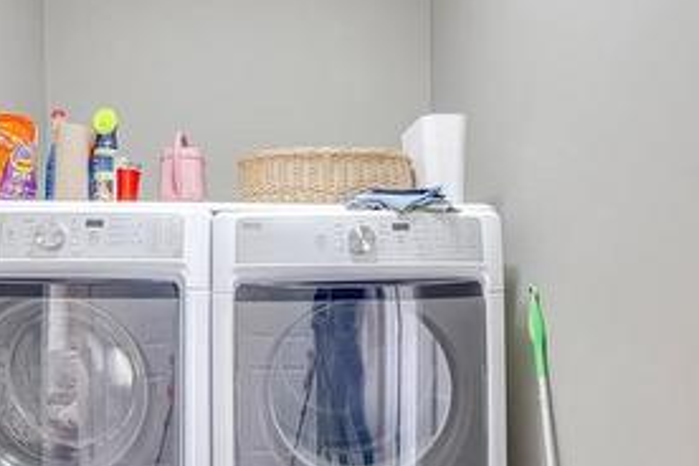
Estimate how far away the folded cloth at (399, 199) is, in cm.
144.5
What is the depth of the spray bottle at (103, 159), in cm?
170.5
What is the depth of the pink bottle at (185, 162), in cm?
183.9
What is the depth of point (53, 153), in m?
1.731
